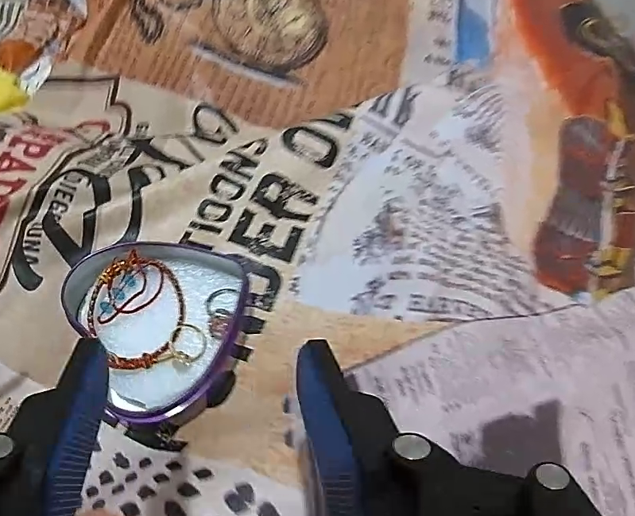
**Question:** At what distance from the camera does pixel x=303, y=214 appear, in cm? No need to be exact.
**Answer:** 31 cm

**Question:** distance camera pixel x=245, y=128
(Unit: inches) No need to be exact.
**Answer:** 17 in

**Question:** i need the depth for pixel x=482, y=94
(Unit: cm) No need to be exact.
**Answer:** 40 cm

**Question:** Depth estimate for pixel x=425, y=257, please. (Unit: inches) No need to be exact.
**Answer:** 11 in

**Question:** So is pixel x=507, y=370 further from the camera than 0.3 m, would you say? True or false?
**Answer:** False

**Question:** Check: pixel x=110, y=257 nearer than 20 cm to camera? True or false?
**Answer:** False

